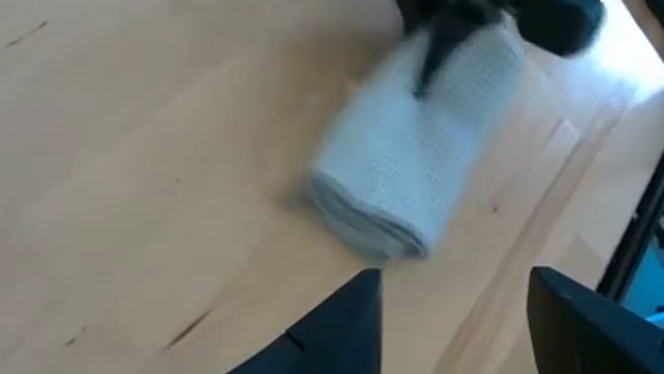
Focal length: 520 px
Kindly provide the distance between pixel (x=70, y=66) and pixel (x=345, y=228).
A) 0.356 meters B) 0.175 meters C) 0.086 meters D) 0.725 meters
B) 0.175 meters
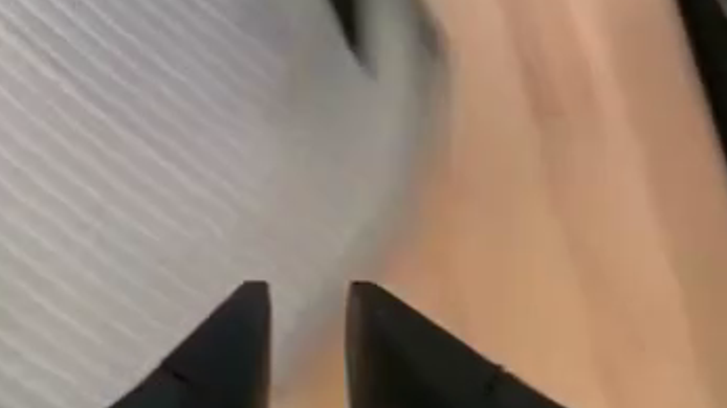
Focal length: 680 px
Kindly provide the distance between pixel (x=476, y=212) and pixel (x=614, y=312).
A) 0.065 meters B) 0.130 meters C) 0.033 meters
A) 0.065 meters
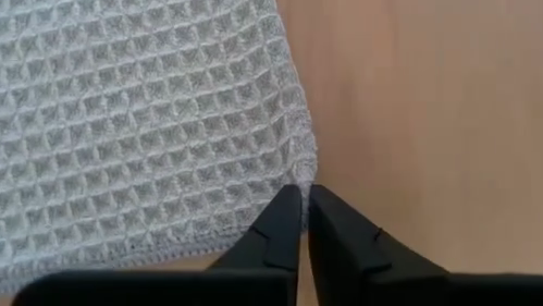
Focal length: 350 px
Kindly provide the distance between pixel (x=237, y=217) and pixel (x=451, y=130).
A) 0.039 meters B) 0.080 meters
B) 0.080 meters
